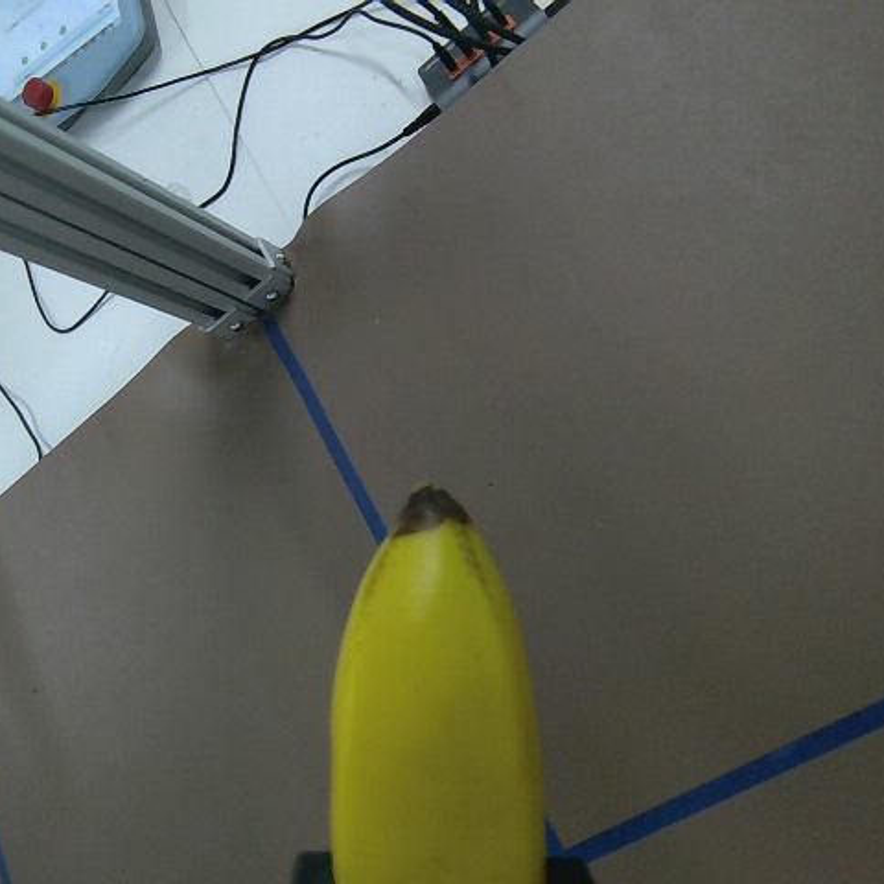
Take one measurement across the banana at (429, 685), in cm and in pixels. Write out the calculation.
True span ≈ 3.2 cm
Edge pixels: (336, 685), (531, 685)
Apparent span = 531 − 336 = 195 px
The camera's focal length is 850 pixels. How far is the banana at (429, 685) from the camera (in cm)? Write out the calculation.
Depth = focal length × true span ÷ apparent span = 850 × 3.2 ÷ 195 = 13.9 cm
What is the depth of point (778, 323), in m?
0.416
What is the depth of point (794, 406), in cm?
40.8
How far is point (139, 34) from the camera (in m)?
0.784
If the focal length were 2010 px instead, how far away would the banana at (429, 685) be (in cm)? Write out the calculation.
Depth = focal length × true span ÷ apparent span = 2010 × 3.2 ÷ 195 = 33.0 cm
